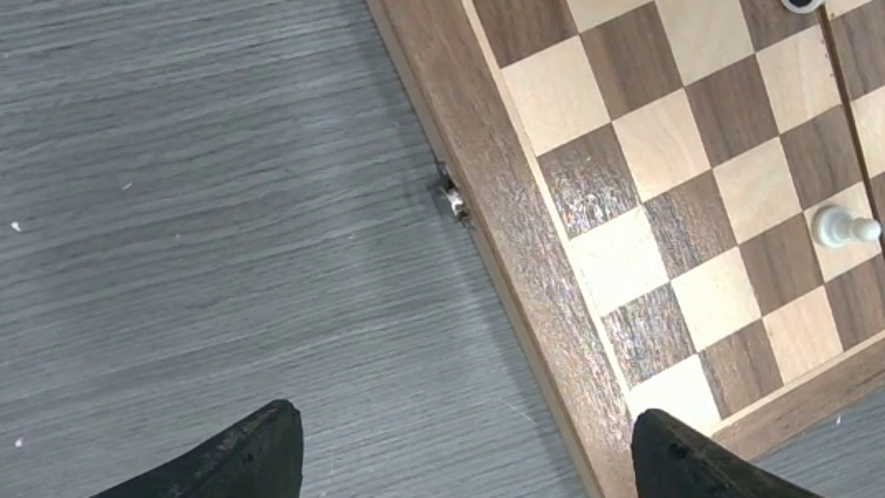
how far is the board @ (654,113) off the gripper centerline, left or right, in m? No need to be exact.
0.06 metres to the right
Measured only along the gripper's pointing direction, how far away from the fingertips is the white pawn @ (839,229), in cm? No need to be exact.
12 centimetres
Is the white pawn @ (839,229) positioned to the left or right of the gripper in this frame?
Right
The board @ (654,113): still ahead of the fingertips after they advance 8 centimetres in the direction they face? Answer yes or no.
Yes
